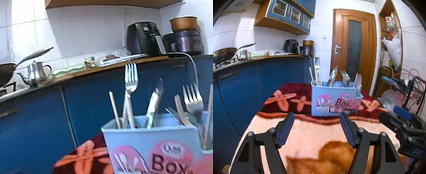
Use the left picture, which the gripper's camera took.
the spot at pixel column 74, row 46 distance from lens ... 55.8 inches
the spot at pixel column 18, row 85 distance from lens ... 46.7 inches
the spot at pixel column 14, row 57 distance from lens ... 47.1 inches
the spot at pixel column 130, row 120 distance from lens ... 12.7 inches
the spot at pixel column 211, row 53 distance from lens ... 58.7 inches
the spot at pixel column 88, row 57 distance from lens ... 57.8 inches
